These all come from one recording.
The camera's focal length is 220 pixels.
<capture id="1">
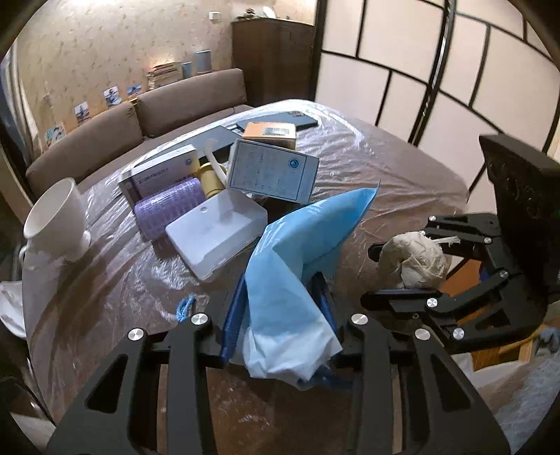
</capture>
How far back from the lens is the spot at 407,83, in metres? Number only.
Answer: 0.801
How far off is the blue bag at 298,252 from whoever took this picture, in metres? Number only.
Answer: 0.107
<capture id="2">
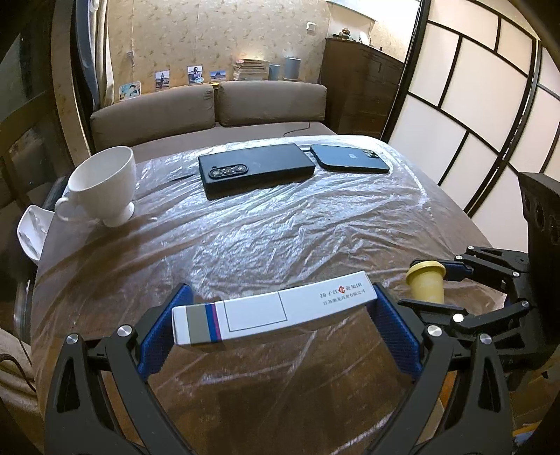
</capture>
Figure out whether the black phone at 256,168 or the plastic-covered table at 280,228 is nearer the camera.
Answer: plastic-covered table
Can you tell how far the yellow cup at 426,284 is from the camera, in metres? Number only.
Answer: 0.139
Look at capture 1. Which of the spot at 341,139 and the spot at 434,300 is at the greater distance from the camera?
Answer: spot at 341,139
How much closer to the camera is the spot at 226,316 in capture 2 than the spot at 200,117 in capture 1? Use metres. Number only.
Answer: 1.387
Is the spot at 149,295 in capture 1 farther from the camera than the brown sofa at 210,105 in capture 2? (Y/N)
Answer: N
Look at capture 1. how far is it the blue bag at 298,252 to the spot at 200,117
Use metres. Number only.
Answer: 1.742
